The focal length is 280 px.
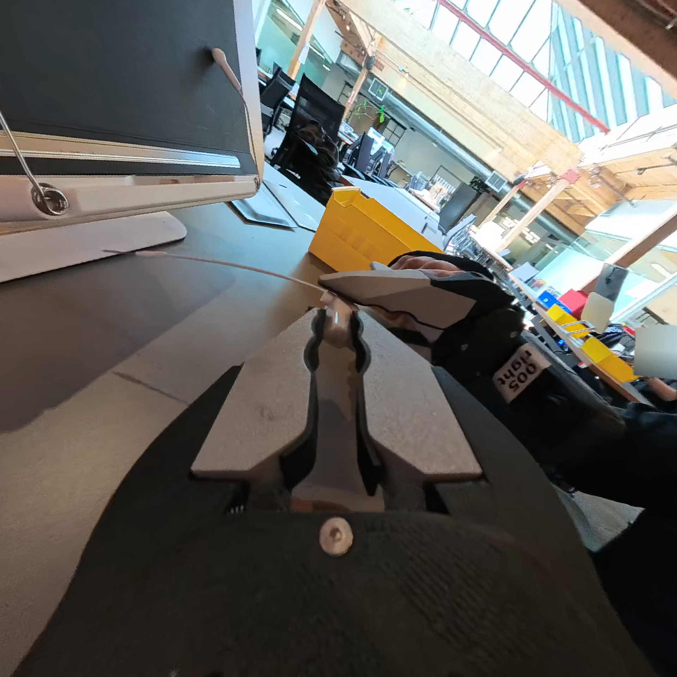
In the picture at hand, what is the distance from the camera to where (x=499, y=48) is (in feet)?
15.344

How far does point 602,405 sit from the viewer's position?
0.154 m

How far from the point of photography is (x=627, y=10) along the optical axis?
2.691m

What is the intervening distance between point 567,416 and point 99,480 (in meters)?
0.244

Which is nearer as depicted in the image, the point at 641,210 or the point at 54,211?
the point at 54,211

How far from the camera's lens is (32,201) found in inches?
4.18

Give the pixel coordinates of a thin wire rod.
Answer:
(227, 263)

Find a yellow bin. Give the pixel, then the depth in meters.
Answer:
(359, 234), 0.431 meters

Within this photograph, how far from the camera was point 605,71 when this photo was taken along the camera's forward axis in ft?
13.342

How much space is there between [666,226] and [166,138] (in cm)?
505.6

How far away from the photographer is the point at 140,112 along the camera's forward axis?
0.163 metres

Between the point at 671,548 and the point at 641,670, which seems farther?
the point at 671,548

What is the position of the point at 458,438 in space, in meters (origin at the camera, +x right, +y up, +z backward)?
(0.030, -0.025, -0.072)

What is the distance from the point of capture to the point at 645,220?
450.7 cm

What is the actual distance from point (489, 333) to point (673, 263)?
6.004m

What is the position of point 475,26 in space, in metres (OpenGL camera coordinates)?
(2.220, 5.072, -4.614)

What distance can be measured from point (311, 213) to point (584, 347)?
2260 mm

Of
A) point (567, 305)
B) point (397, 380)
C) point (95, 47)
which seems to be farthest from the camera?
point (567, 305)

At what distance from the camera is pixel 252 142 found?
0.292m

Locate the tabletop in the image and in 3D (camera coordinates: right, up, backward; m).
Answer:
[110, 421], at (-0.122, -0.044, -0.152)
